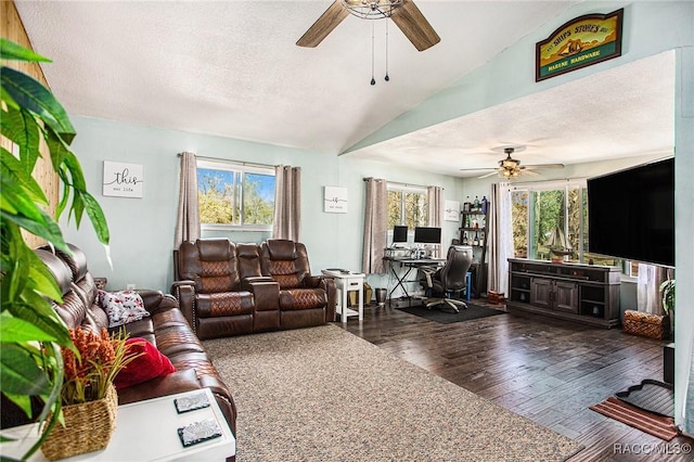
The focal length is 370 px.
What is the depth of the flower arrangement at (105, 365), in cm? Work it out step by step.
Endpoints: (62, 352), (142, 352)
True span ≈ 22.9 cm
Apparent span = 142 − 62 = 80 px
Distance = focal length × true span ÷ apparent span = 370 × 22.9 ÷ 80 = 105.9 cm
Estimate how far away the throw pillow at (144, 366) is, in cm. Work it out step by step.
Endpoints: (120, 370), (175, 370)
True span ≈ 22.8 cm
Apparent span = 175 − 120 = 55 px
Distance = focal length × true span ÷ apparent span = 370 × 22.8 ÷ 55 = 153.4 cm
